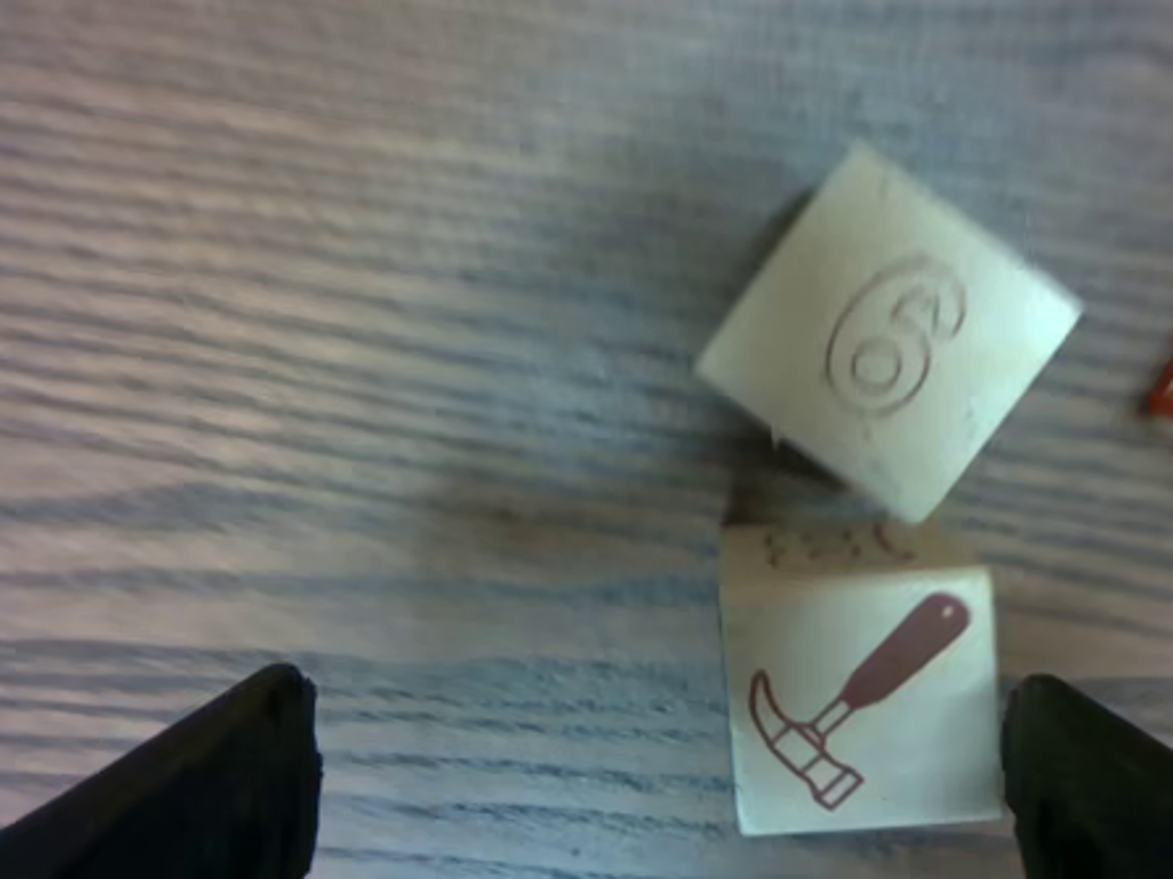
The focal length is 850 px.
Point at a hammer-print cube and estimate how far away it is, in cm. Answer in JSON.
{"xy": [859, 628], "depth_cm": 9.4}
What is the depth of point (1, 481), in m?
0.13
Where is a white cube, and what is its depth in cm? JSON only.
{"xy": [888, 339], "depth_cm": 8.9}
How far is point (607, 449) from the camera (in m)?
0.12
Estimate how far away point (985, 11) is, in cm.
11.4
